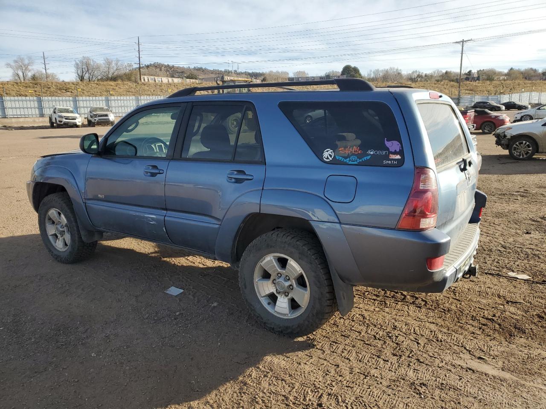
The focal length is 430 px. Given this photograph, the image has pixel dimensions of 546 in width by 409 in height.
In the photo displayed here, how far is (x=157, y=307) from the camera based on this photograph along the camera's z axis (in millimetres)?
4031

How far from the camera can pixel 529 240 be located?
18.3 feet

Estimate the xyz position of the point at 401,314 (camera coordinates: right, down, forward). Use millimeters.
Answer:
(1129, 967, 3814)

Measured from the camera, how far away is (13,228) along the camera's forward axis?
6.63 metres

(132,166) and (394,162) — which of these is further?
(132,166)

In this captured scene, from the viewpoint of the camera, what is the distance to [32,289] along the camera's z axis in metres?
4.43

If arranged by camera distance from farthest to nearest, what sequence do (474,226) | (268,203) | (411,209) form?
(474,226)
(268,203)
(411,209)

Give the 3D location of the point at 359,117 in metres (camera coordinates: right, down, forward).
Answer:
(0.62, -0.63, 3.12)

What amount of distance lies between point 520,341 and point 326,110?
7.56 ft

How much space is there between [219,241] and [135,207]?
113cm

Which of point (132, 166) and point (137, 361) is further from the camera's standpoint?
point (132, 166)

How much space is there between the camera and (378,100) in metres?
3.05

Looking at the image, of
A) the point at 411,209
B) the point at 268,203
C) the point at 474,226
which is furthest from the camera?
the point at 474,226

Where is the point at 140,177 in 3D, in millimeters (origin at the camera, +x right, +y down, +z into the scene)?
(-1283, -259, 4211)

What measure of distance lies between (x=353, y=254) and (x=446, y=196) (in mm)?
767

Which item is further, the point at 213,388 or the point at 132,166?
the point at 132,166

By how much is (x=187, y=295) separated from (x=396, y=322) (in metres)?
1.98

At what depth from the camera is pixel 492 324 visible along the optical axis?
3.57 m

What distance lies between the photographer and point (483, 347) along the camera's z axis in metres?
3.23

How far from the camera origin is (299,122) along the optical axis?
3371 millimetres

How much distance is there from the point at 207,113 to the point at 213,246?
47.8 inches

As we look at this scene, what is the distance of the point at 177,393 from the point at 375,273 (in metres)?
1.56

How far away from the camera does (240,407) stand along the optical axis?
2.71 meters
